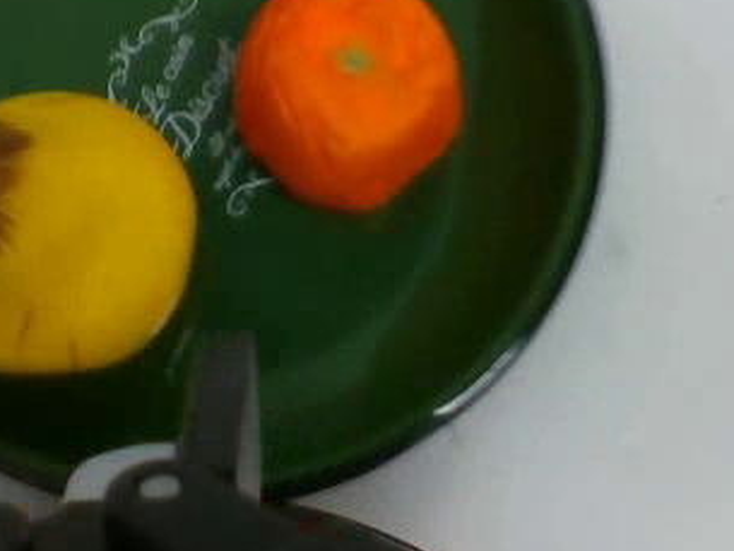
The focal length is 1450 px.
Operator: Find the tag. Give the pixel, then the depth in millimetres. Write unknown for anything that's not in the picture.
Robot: unknown
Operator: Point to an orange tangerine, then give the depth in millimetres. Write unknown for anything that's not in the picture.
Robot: (347, 83), 370 millimetres
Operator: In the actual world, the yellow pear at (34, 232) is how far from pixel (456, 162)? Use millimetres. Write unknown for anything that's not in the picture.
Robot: I get 135 millimetres.
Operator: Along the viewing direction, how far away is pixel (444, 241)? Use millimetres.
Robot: Somewhere near 410 millimetres.
